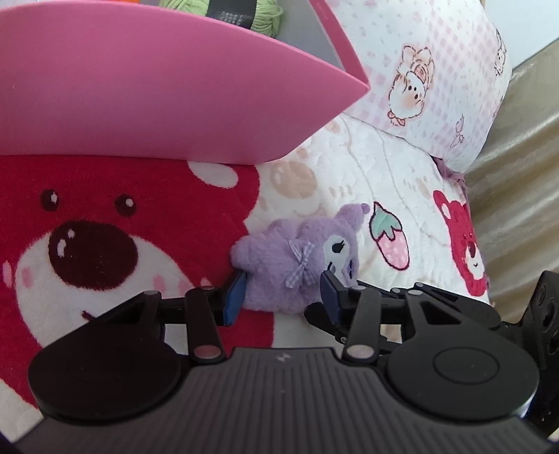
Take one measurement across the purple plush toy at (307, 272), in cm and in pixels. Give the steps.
Physical span ≈ 5.6 cm
Endpoints: (297, 219), (314, 302)
Span in the image = √((314 − 297)² + (302 − 219)²) = 85 px
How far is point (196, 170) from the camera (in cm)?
17.0
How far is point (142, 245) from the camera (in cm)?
13.2
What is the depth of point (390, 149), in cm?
34.3
